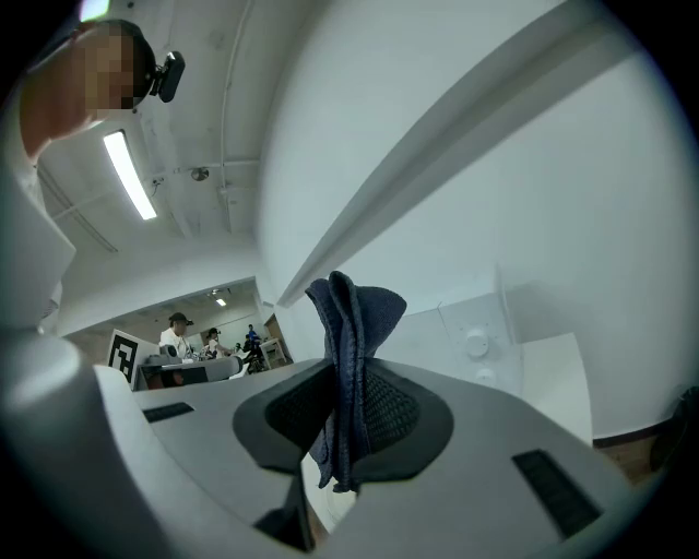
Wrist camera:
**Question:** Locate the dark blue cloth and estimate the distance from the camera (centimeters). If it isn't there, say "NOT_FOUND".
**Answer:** <350, 317>, 9.4 centimetres

